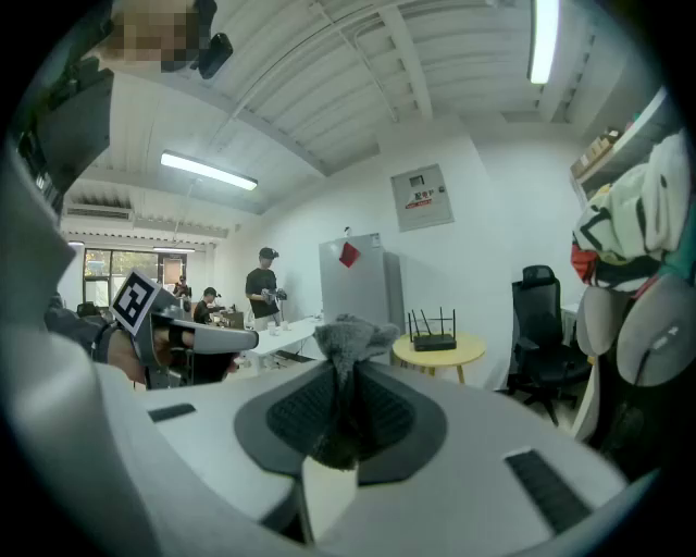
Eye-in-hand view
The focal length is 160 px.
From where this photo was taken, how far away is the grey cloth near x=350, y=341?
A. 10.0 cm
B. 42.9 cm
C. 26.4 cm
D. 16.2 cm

A

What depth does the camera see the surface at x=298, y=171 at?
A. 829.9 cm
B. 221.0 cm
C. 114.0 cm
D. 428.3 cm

B

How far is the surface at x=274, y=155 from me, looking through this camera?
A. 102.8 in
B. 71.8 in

B

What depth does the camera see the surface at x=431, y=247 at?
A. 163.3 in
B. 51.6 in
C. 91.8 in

B

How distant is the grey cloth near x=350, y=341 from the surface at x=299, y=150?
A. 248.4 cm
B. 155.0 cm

A

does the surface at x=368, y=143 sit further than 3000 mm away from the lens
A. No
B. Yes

A

